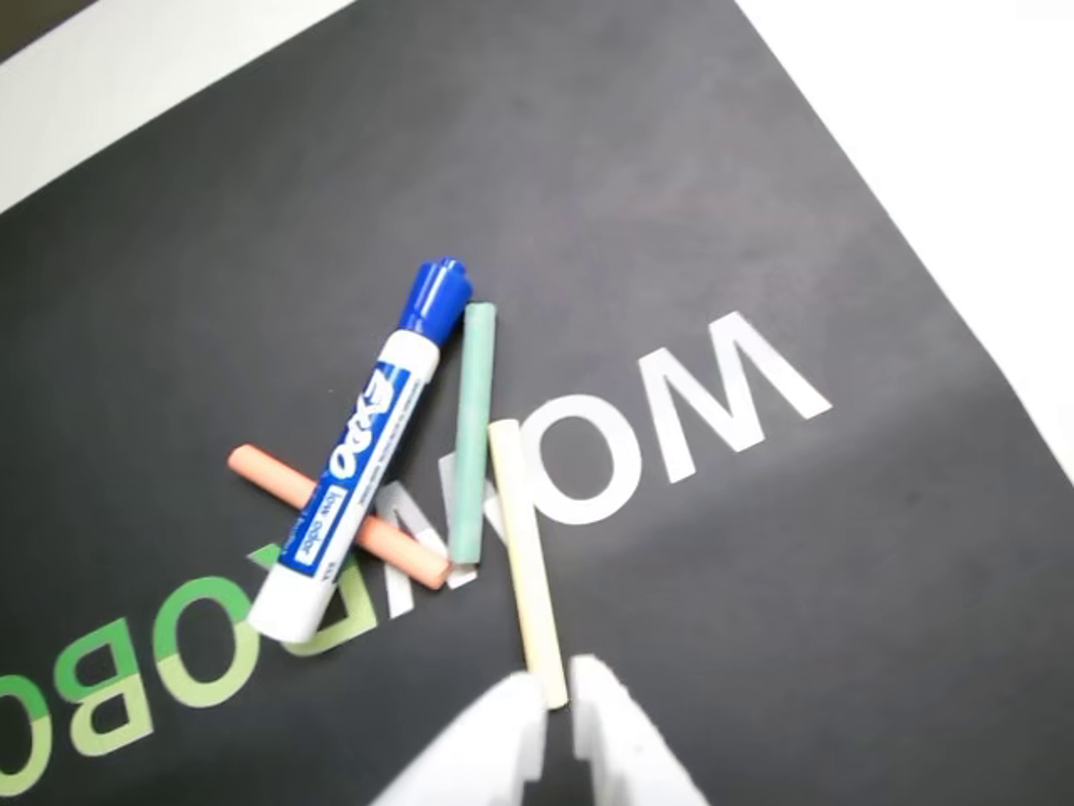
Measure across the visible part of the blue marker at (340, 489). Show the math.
True size: about 11.9 cm
Opposite edges: (272, 639), (447, 259)
Size in the image = sqrt((447 - 272)^2 + (639 - 259)^2) = 418 px
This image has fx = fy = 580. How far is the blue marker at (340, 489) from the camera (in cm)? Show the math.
Distance from the camera = focal length * true size / size in the image = 580 * 11.9 / 418 = 16.5 cm
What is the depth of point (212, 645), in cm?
18.9
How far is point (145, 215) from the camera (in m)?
0.22
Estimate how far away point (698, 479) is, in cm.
17.2
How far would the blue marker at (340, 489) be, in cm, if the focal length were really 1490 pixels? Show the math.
Distance from the camera = focal length * true size / size in the image = 1490 * 11.9 / 418 = 42.4 cm
